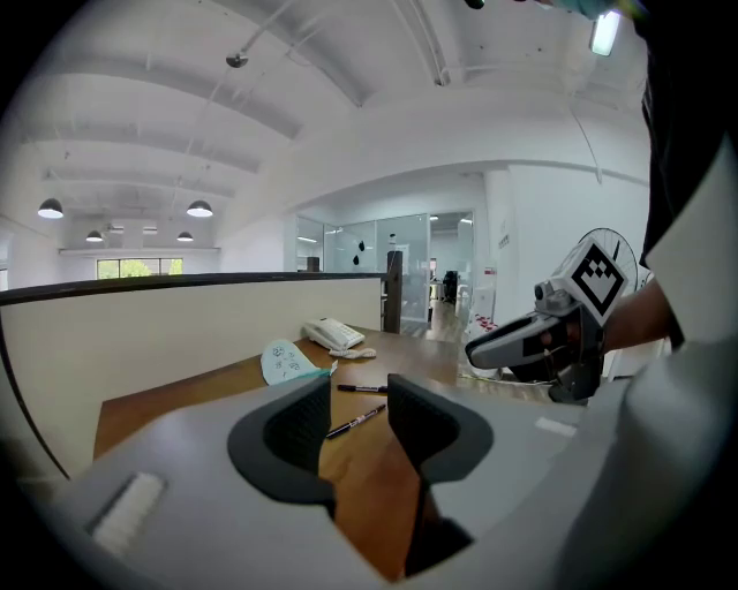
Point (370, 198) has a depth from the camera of 3.98 metres.
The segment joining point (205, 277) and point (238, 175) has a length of 4.58 metres.
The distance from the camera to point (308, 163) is 2.50 metres.
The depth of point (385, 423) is 0.29 metres.
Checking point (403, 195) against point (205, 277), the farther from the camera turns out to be point (403, 195).
